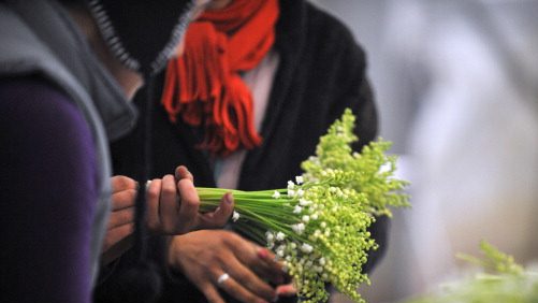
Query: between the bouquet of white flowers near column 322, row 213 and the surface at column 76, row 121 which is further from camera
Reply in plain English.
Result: In this photo, of the bouquet of white flowers near column 322, row 213 and the surface at column 76, row 121, the more distant one is the bouquet of white flowers near column 322, row 213.
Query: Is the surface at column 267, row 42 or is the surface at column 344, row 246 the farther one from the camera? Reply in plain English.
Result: In this photo, of the surface at column 267, row 42 and the surface at column 344, row 246, the more distant one is the surface at column 267, row 42.
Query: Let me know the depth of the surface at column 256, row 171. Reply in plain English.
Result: Relative to the camera, the surface at column 256, row 171 sits at a depth of 5.6 feet.
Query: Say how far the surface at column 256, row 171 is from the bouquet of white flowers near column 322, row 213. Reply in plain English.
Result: Straight-line distance, the surface at column 256, row 171 to the bouquet of white flowers near column 322, row 213: 1.2 feet.
